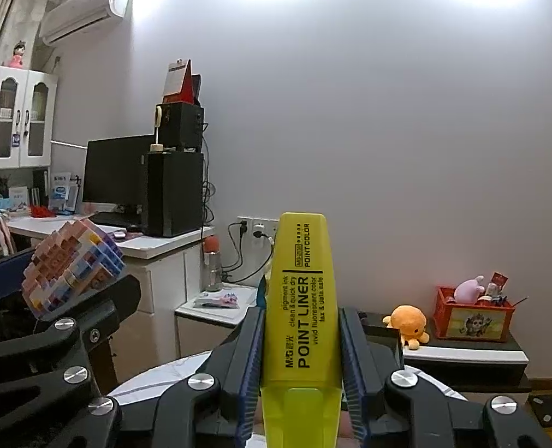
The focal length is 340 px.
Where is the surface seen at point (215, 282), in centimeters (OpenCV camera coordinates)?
(-28.9, 28.0, 157.8)

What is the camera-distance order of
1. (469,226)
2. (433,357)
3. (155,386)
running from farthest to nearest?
(469,226) → (433,357) → (155,386)

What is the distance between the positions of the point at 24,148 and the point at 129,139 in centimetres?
103.8

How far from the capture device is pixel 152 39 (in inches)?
65.83

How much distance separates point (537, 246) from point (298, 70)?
4.538 feet

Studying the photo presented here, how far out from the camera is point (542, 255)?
1196mm

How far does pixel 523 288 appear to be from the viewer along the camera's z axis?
1240 millimetres

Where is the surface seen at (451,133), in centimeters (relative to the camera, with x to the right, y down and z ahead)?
(75.1, -39.6, 127.6)

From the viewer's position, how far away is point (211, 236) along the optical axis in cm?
156.7

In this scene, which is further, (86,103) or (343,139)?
(86,103)

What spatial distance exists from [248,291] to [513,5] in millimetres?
1949

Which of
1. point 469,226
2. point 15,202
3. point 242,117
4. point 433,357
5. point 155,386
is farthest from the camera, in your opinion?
point 15,202

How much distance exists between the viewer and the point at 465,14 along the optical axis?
3.815ft

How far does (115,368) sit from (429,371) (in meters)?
1.352

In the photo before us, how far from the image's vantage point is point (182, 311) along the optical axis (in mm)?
1343

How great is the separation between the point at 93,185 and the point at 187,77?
0.827 meters

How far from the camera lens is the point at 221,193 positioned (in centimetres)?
163.4

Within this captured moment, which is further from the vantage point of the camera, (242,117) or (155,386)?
(242,117)

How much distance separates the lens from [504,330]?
1.096 meters

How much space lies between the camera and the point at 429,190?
4.385 feet

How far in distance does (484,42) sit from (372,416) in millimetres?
1680

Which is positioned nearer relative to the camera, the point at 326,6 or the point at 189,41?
the point at 326,6

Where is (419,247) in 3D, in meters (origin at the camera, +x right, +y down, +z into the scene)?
(0.627, 0.101, 1.379)
